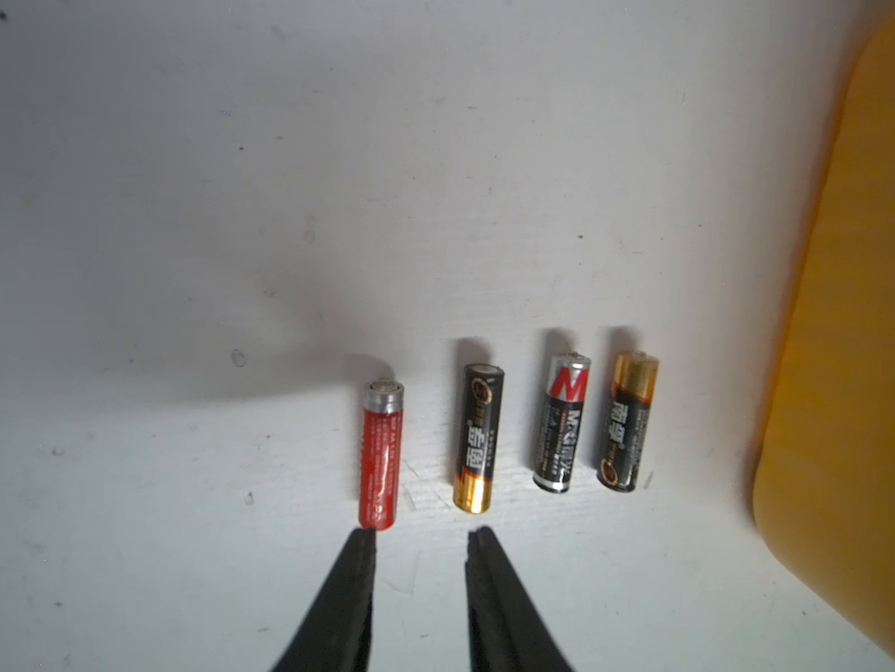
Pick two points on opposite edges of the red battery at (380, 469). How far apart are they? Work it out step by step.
True size ≈ 5.0 cm
Edges: (378, 529), (384, 379)
Apparent size = √((384 - 378)² + (529 - 379)²) = 150 px
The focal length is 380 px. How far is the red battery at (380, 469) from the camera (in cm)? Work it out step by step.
Distance = focal length × true size / apparent size = 380 × 5.0 / 150 = 12.7 cm
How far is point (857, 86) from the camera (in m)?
0.133
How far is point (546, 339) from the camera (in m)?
0.140
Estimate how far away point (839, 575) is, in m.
0.127
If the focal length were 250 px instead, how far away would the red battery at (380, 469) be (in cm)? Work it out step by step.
Distance = focal length × true size / apparent size = 250 × 5.0 / 150 = 8.3 cm
